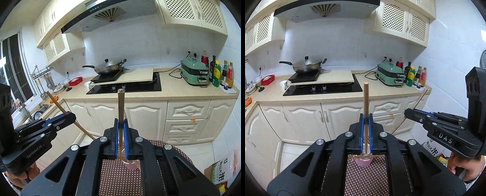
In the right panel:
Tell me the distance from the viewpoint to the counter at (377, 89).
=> 34.1 in.
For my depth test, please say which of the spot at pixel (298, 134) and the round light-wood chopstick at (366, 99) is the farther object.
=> The spot at pixel (298, 134).
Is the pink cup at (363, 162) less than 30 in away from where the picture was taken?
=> Yes.
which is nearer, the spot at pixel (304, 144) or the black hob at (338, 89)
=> The black hob at (338, 89).
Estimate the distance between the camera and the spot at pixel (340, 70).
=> 38.8 in.
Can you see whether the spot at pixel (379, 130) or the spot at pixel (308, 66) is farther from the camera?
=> The spot at pixel (308, 66).
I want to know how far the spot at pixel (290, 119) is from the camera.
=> 25.6 in.
